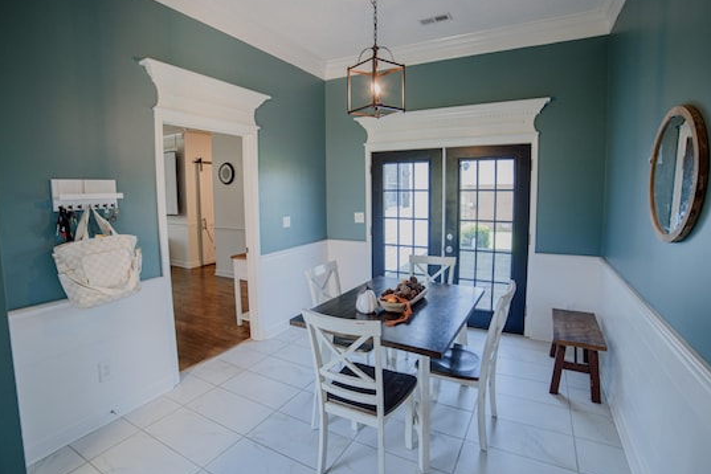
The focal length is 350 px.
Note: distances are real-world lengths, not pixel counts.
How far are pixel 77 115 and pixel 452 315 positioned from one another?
267 cm

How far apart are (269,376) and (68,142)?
2.23 metres

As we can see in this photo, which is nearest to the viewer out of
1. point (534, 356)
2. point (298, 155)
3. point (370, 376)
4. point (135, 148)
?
point (370, 376)

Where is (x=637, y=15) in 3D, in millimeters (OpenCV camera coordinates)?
(1825, -1440, 2241)

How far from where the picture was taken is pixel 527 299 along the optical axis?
12.2 ft

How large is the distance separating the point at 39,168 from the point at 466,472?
9.78ft

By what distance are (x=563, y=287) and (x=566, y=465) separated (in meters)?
1.87

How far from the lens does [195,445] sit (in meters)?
2.26

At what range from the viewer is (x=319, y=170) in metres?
4.45

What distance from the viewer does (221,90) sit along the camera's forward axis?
3.05 metres

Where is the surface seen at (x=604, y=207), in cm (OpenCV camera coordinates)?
(228, -28, 326)

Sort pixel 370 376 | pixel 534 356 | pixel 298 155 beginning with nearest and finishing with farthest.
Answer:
1. pixel 370 376
2. pixel 534 356
3. pixel 298 155

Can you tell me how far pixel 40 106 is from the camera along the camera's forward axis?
2.01 metres

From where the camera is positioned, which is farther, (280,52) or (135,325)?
(280,52)

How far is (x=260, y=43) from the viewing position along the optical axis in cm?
342

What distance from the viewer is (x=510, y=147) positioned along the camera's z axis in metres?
3.57

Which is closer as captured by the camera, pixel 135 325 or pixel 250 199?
pixel 135 325

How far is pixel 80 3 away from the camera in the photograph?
7.01 ft

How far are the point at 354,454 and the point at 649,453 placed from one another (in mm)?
1528

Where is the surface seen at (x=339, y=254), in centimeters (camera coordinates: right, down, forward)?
(-21, 22, 463)

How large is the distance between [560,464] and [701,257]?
1.42 meters

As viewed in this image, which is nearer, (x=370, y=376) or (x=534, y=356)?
(x=370, y=376)

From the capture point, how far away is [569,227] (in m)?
3.45
